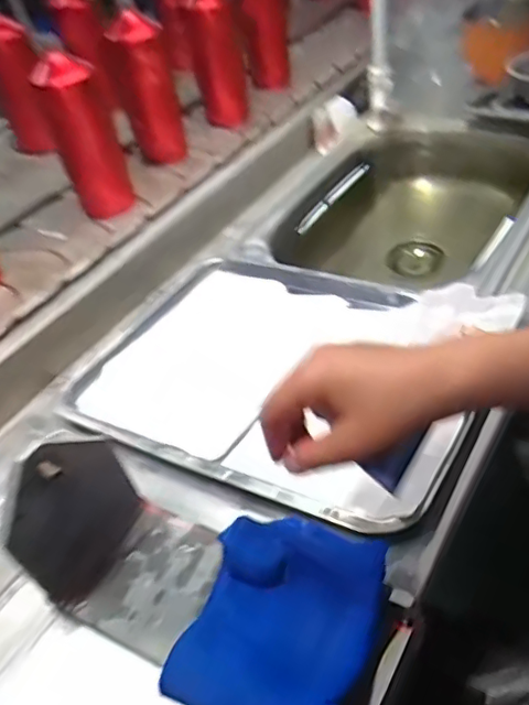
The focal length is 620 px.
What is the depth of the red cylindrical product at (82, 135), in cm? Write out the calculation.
Edge pixels: (52, 50), (117, 216)
Physical size ≈ 22.0 cm
Apparent size = √((117 - 52)² + (216 - 50)²) = 178 px
Distance from the camera = focal length · physical size / apparent size = 620 · 22.0 / 178 = 76.6 cm
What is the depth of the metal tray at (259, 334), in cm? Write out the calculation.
Edge pixels: (76, 380), (427, 510)
Physical size ≈ 36.1 cm
Apparent size = √((427 - 76)² + (510 - 380)²) = 374 px
Distance from the camera = focal length · physical size / apparent size = 620 · 36.1 / 374 = 59.8 cm
